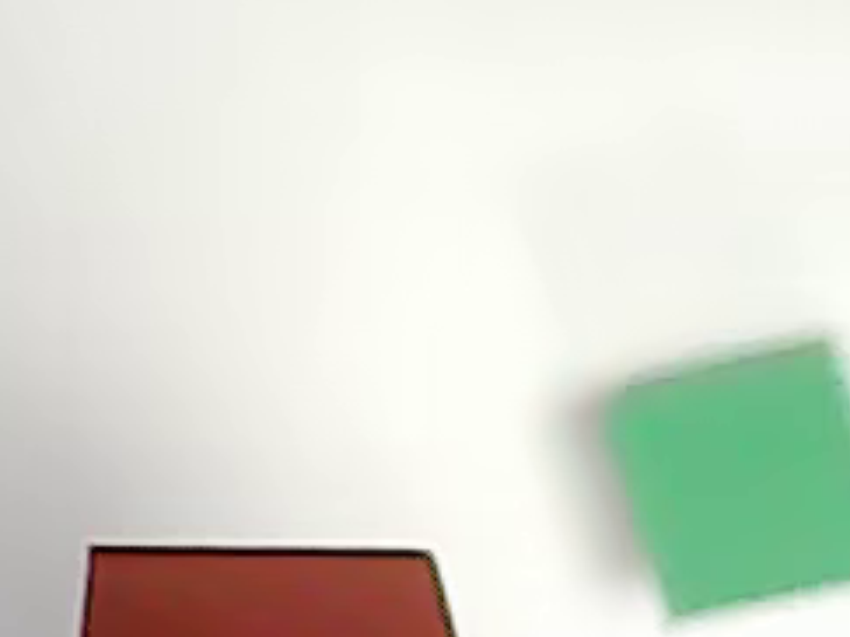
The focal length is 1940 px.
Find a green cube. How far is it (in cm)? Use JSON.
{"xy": [739, 453], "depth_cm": 17.2}
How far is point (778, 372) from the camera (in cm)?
17.3
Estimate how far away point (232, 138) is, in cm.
18.5
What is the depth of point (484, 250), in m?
0.186
